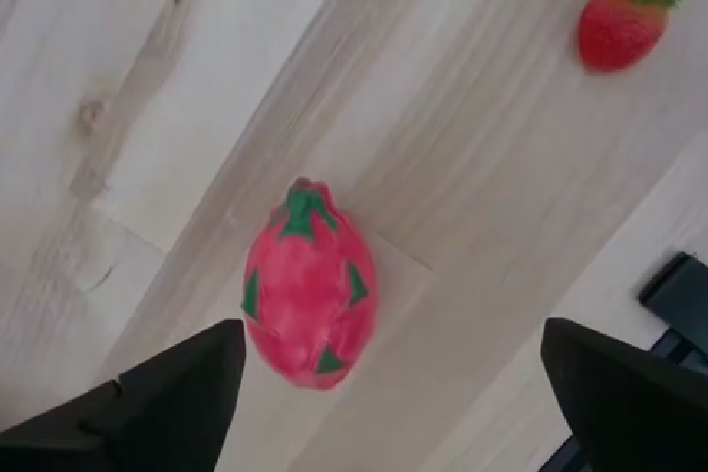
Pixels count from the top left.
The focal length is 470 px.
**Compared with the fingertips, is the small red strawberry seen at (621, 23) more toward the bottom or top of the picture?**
Top.

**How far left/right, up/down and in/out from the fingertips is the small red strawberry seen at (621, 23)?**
Right: 7.7 centimeters, up: 7.8 centimeters and forward: 7.3 centimeters.

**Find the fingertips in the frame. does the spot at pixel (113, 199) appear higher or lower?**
Higher.

